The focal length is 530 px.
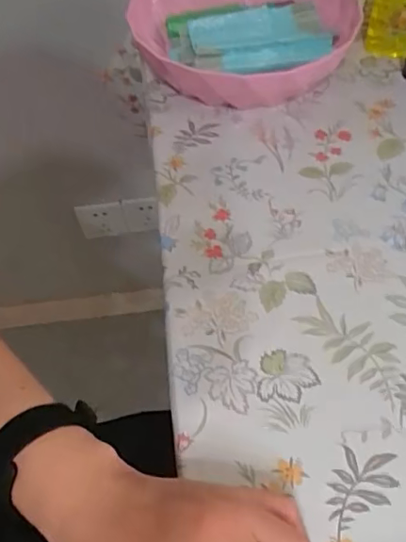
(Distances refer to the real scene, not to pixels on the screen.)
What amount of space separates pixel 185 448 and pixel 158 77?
38.6 cm

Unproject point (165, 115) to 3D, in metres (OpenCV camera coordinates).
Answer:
(-0.038, -0.160, 0.544)

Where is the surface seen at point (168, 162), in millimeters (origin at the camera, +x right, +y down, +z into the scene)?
(-33, -103, 505)

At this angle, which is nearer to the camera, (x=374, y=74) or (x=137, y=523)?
(x=137, y=523)

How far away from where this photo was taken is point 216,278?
41.9cm

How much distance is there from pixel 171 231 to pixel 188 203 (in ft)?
0.11

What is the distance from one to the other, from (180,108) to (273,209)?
0.554 feet

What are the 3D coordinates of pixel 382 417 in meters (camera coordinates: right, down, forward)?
(0.119, 0.097, 0.348)

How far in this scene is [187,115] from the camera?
0.54 meters

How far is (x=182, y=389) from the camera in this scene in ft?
1.21

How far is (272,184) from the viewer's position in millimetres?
479

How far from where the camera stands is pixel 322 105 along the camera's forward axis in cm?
53.6

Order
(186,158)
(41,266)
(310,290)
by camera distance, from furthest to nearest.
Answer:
1. (41,266)
2. (186,158)
3. (310,290)

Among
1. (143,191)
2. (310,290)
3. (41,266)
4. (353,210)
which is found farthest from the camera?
(41,266)

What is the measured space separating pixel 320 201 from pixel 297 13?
0.768 ft

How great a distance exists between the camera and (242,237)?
44.2cm

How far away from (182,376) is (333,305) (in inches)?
4.94

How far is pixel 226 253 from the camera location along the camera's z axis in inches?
17.11

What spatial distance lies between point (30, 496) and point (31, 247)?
2.714 ft

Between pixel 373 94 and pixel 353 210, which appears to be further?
pixel 373 94

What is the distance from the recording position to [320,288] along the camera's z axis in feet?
1.34

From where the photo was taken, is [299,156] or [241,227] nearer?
[241,227]

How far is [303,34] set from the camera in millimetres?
543
